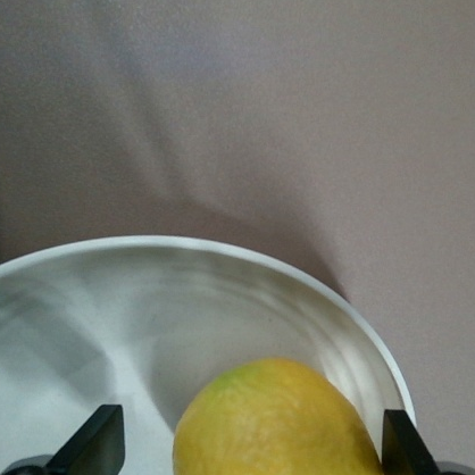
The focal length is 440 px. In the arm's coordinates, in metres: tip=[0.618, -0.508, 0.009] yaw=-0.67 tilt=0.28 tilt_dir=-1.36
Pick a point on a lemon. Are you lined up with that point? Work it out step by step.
Lemon: pixel (278, 452)
Going straight down, the gripper lands at: (250, 414)
Offset right in the image ≈ 0.002 m
Offset up in the image ≈ 0.020 m (as if seen from straight overhead; perspective puts the point's pixel below the landing spot)
Image right, in the arm's axes = (cos(yaw), sin(yaw)) = (cos(-0.67), sin(-0.67)) = (0.784, -0.621)
Image up, in the arm's axes = (-sin(yaw), cos(yaw)) = (0.621, 0.784)
Move = offset right * image right + offset up * image up = 0.002 * (0.784, -0.621) + 0.020 * (0.621, 0.784) = (0.014, 0.014) m
Goal = tip + move = (0.618, -0.508) + (0.014, 0.014) = (0.632, -0.494) m
Distance to move = sqrt(0.014^2 + 0.014^2) = 0.01980 m
Lined up (within 0.02 m)? 0.01980 < 0.02, so yes
